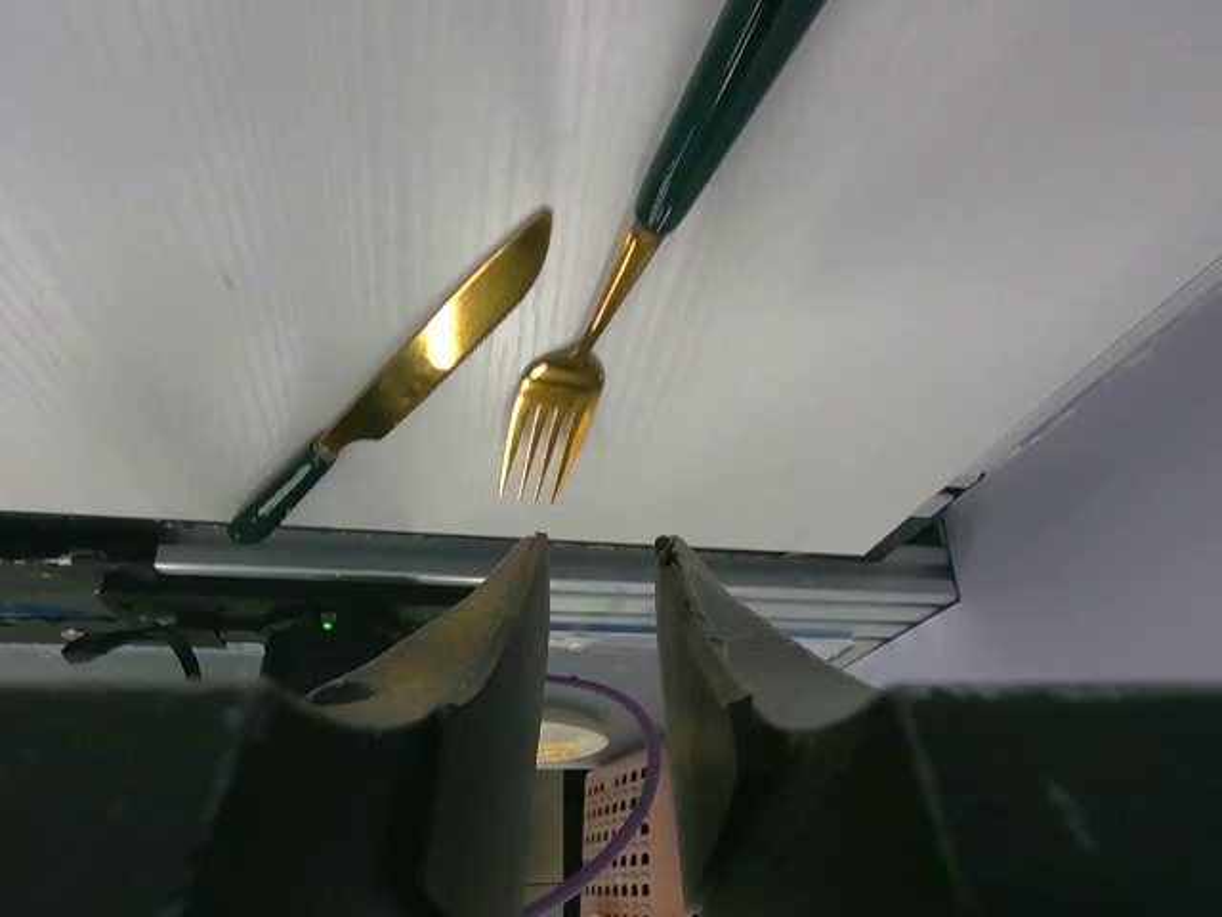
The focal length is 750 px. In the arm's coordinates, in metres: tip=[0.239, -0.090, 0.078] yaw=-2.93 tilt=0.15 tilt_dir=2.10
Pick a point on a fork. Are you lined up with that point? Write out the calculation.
Fork: at (757, 33)
Going straight down, the gripper lands at: (589, 295)
Error right in the picture ≈ 0.028 m
Error up in the picture ≈ 0.071 m
Picture right, in the arm's axes = (cos(yaw), sin(yaw)) = (cos(-2.93), sin(-2.93)) = (-0.978, -0.210)
Picture up, in the arm's axes = (-sin(yaw), cos(yaw)) = (0.210, -0.978)
Move = error right · picture right + error up · picture up = 0.028 · (-0.978, -0.210) + 0.071 · (0.210, -0.978) = (-0.012, -0.075) m
New position = tip + move = (0.239, -0.090) + (-0.012, -0.075) = (0.227, -0.165) m
Length of the move = √((-0.012)² + (-0.075)²) = 0.076 m
Lined up (within 0.02 m)? 0.076 ≥ 0.02, so no
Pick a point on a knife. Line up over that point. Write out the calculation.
Knife: at (499, 285)
Going straight down, the gripper lands at: (589, 295)
Error right in the picture ≈ -0.021 m
Error up in the picture ≈ 0.006 m
Picture right, in the arm's axes = (cos(yaw), sin(yaw)) = (cos(-2.93), sin(-2.93)) = (-0.978, -0.210)
Picture up, in the arm's axes = (-sin(yaw), cos(yaw)) = (0.210, -0.978)
Move = error right · picture right + error up · picture up = -0.021 · (-0.978, -0.210) + 0.006 · (0.210, -0.978) = (0.022, -0.001) m
New position = tip + move = (0.239, -0.090) + (0.022, -0.001) = (0.261, -0.091) m
Length of the move = √(0.022² + (-0.001)²) = 0.022 m
Lined up before moving (within 0.02 m)? 0.022 ≥ 0.02, so no
